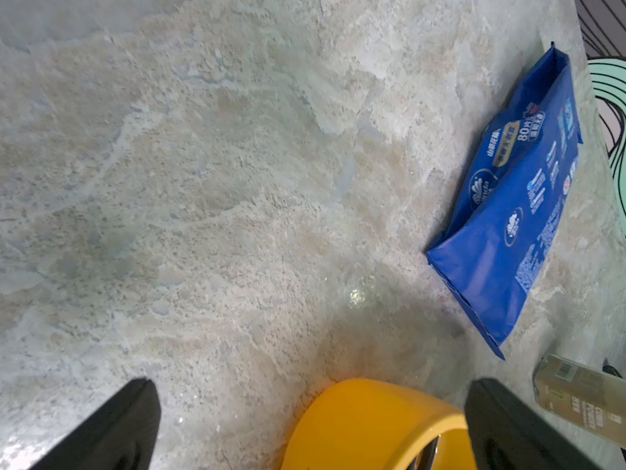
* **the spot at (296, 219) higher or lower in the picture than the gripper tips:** higher
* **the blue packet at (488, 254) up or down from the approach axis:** down
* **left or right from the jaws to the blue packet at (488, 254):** right
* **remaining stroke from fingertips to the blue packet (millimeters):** 129
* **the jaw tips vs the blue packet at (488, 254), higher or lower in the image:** lower
